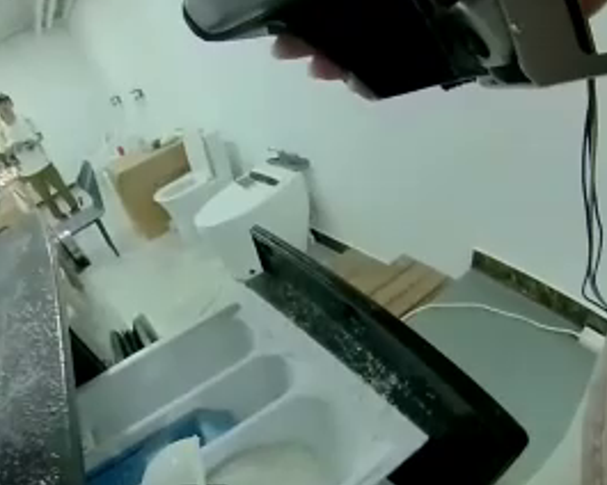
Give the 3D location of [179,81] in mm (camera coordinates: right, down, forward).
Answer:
(-940, -1375, 2695)

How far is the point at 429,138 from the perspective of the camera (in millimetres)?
1400

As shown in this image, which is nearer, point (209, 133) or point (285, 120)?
point (285, 120)

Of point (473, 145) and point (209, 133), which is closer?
point (473, 145)

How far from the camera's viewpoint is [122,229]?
3.050 metres

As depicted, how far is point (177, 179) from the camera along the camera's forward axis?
277.3 centimetres

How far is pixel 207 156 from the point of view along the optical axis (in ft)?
8.111

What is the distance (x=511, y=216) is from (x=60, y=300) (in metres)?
1.405

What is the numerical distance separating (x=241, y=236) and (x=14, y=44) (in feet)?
15.711

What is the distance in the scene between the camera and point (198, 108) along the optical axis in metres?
2.711

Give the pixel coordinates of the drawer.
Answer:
[243,401]

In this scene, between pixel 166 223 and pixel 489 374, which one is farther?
pixel 166 223

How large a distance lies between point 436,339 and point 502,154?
0.664 metres

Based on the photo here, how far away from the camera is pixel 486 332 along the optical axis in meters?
1.153

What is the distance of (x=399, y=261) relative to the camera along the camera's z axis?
1730 mm

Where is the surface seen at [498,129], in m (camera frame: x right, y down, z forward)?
(0.658, -0.388, 1.173)

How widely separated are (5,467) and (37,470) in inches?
0.80

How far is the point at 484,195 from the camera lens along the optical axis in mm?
1318
